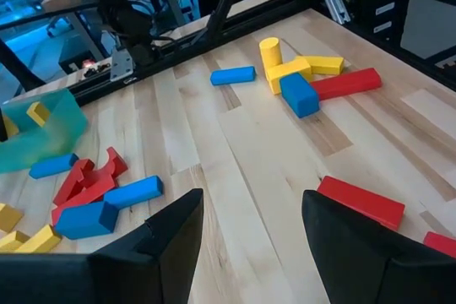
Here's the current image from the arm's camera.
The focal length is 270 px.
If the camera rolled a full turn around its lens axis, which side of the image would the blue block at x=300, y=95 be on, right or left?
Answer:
right
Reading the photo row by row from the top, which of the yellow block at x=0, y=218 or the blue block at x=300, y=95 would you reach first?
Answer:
the blue block
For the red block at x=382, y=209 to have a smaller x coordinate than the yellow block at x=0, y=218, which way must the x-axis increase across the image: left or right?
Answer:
left
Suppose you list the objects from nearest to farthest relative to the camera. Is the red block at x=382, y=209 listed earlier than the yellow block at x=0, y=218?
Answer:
yes
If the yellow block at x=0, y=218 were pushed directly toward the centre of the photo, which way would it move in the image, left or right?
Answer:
right
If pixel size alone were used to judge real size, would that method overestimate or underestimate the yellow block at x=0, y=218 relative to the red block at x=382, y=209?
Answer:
underestimate
